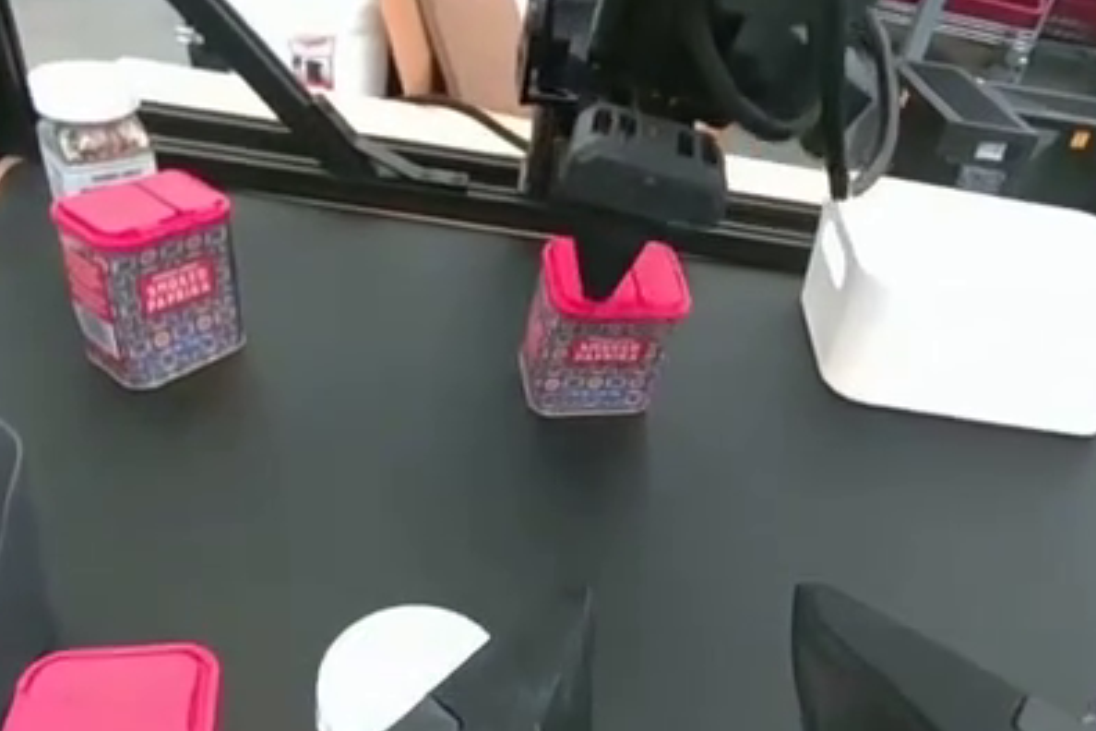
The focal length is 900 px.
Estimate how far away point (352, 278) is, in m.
0.532
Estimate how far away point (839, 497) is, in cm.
45.9
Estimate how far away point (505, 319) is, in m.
0.526
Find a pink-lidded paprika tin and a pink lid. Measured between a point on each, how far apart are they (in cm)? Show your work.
Pink-lidded paprika tin: pixel (148, 225), depth ≈ 38.5 cm
Pink lid: pixel (112, 724), depth ≈ 21.7 cm
Offset across the image ≈ 18.3 cm
Depth offset = 38.5 - 21.7 = 16.8 cm
Straight-line distance = sqrt(offset across the image^2 + depth offset^2) = sqrt(18.3^2 + 16.8^2) = 24.8 cm
